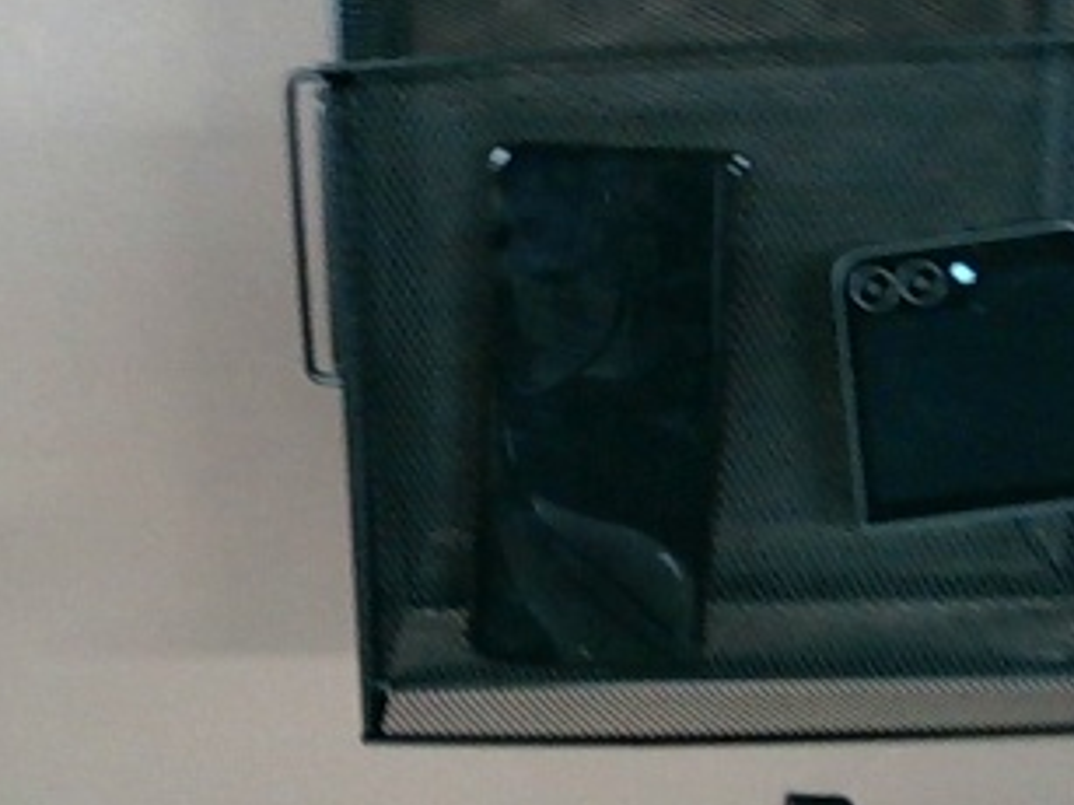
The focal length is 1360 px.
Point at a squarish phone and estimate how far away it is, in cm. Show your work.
Position in the image: (967, 372)
Opposite edges: (962, 242), (987, 514)
Size in the image = √((987 − 962)² + (514 − 242)²) = 273 px
True size ≈ 7.9 cm
Depth = focal length × true size ÷ size in the image = 1360 × 7.9 ÷ 273 = 39.4 cm
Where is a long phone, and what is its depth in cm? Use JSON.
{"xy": [599, 400], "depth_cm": 39.1}
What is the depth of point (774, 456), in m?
0.408
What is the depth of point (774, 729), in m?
0.398
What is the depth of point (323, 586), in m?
0.559
